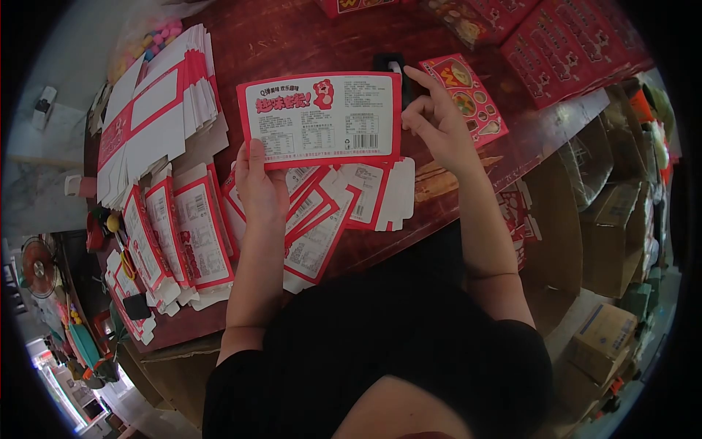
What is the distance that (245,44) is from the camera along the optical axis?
0.42 meters

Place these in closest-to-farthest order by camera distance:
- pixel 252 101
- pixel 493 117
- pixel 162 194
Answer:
pixel 252 101, pixel 162 194, pixel 493 117

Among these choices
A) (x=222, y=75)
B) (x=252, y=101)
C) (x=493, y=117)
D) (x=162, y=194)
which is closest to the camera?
(x=252, y=101)

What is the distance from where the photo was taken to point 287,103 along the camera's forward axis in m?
0.25

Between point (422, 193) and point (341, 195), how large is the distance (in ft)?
0.51

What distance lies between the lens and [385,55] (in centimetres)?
34.1

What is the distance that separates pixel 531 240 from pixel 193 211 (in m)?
1.31

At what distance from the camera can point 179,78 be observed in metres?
0.32

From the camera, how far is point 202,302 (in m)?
0.43

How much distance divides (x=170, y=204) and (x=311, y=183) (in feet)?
0.92

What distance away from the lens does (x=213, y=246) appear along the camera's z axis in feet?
1.19

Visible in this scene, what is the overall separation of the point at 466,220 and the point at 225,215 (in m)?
0.44

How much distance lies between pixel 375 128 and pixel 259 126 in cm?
15.0

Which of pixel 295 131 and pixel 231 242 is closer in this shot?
pixel 295 131

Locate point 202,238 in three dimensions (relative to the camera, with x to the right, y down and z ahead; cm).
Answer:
(-27.2, 4.6, 36.3)

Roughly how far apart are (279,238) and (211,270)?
0.613 ft

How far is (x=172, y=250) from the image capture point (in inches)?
12.91

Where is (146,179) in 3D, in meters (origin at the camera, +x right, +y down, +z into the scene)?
(-0.453, -0.080, 0.358)

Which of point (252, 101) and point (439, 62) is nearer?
point (252, 101)

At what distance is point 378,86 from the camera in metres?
0.24

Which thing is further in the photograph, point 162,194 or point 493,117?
point 493,117

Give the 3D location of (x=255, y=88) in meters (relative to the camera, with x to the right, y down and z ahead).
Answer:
(-0.114, -0.158, 0.234)

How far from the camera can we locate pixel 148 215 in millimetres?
349
